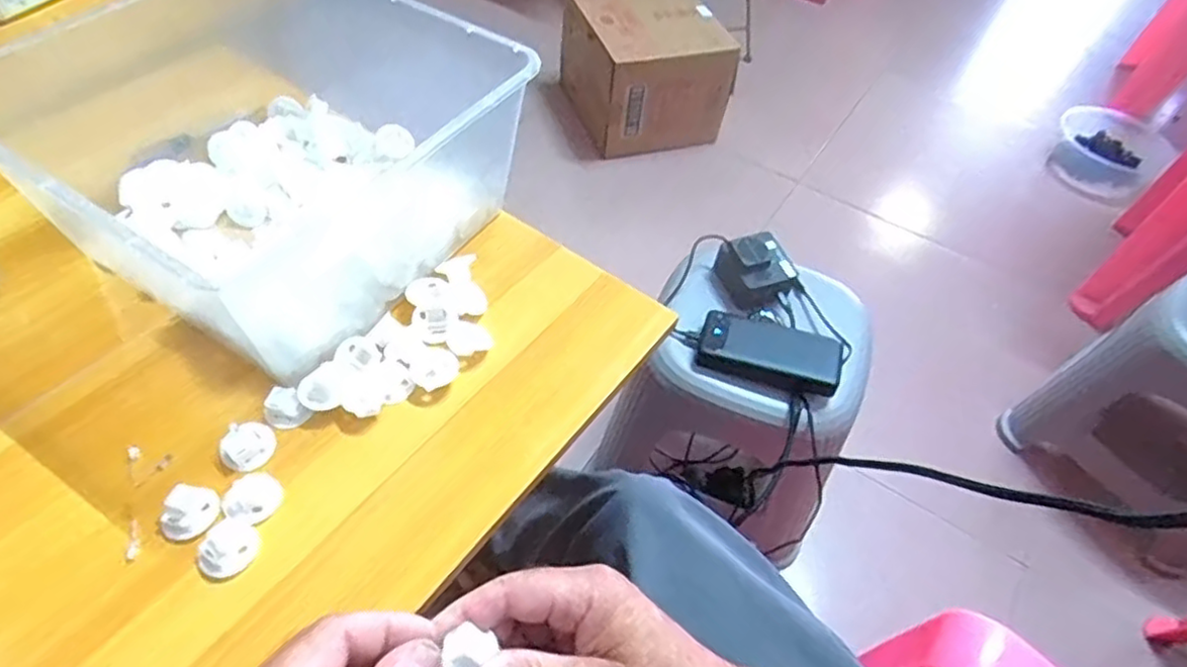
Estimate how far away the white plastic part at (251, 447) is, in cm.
44.9
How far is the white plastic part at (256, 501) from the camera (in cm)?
42.7
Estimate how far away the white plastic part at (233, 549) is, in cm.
40.7
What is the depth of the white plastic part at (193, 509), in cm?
41.6
